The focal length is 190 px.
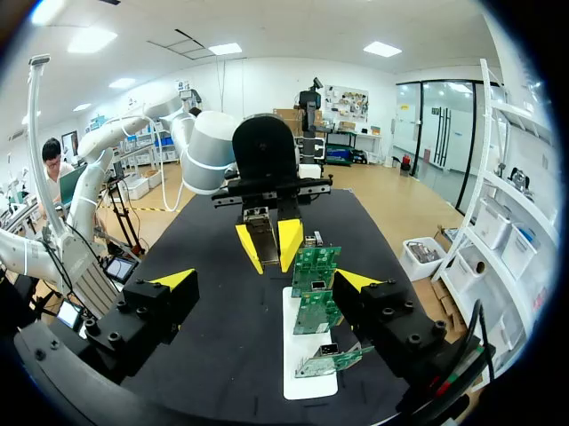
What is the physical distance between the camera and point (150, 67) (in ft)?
8.603

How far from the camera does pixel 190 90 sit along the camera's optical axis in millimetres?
3016

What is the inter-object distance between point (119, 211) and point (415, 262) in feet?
11.416

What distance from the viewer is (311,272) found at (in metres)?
0.273

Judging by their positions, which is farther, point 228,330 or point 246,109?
point 246,109

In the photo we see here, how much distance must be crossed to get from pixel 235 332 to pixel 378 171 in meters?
4.044

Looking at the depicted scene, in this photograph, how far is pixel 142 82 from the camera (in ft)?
11.000

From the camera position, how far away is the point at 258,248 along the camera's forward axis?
140mm

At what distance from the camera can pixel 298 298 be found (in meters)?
0.329

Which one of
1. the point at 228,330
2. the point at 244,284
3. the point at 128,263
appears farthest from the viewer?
the point at 128,263

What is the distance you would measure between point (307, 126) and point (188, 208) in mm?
2165

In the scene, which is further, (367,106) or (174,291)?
(367,106)

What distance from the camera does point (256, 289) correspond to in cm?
35.4

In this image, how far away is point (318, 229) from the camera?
1.770 feet

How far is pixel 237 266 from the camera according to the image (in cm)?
41.3

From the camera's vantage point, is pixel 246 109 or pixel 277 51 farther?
pixel 246 109

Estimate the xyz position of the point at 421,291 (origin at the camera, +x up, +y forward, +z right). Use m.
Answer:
(-0.675, 1.001, 1.184)

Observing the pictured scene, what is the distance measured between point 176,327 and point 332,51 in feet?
14.294

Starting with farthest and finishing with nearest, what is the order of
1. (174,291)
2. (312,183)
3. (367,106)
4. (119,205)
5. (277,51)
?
1. (367,106)
2. (277,51)
3. (119,205)
4. (312,183)
5. (174,291)

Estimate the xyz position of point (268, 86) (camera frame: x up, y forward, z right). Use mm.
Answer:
(2674, 3579, -73)

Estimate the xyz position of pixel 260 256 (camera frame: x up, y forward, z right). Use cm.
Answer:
(-4.0, 14.3, -0.8)

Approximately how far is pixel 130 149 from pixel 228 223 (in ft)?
11.531

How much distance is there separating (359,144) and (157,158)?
16.480 ft
